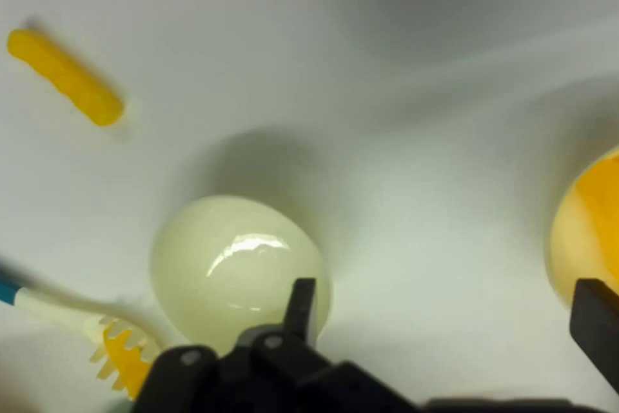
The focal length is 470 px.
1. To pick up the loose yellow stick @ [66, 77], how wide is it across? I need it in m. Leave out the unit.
0.016
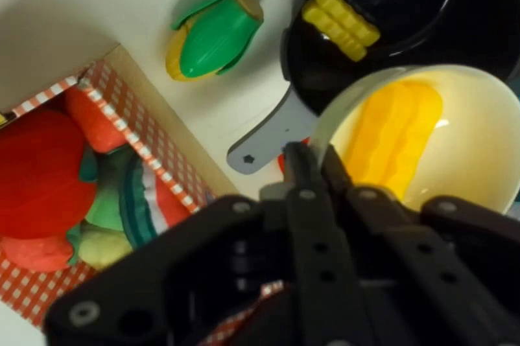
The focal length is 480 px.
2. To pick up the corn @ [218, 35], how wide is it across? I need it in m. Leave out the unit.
0.042
